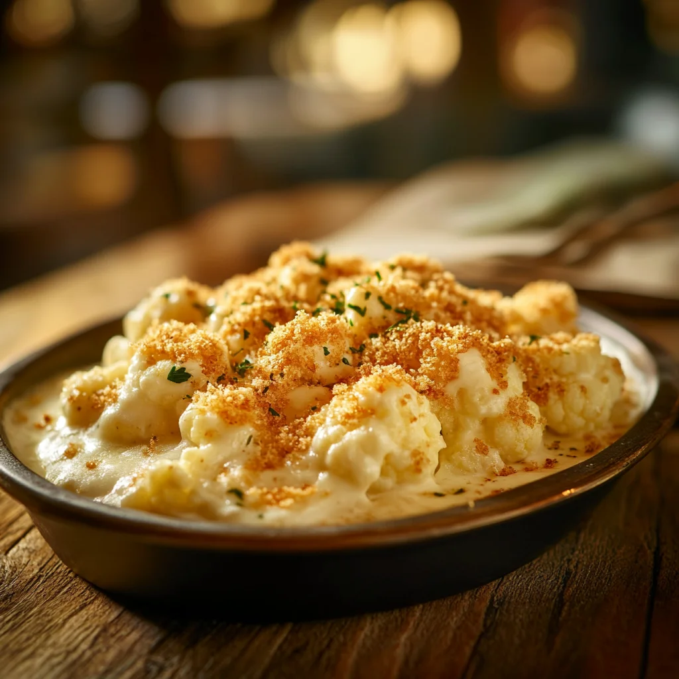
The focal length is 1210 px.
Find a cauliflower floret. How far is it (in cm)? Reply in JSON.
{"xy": [164, 382], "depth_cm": 37.0}
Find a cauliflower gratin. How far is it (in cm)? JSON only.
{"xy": [329, 395], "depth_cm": 36.9}
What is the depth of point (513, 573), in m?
0.361
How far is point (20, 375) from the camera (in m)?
0.430
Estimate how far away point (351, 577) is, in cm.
32.2
